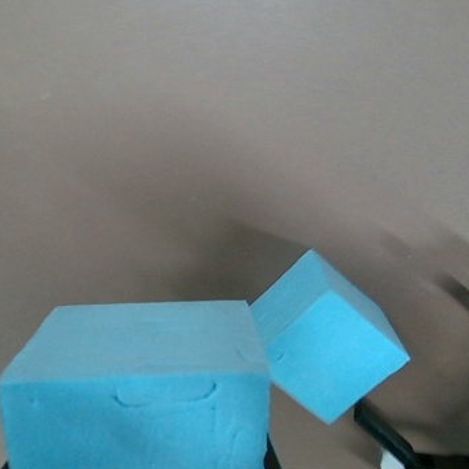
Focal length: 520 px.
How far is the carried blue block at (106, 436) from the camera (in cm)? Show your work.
Actual size ≈ 5.8 cm
Endpoints: (4, 436), (264, 436)
Size in the image = 264 - 4 = 260 px
Distance = focal length * actual size / size in the image = 520 * 5.8 / 260 = 11.6 cm
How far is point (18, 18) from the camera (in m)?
0.281
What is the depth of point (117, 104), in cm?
29.3
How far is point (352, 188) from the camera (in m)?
0.301
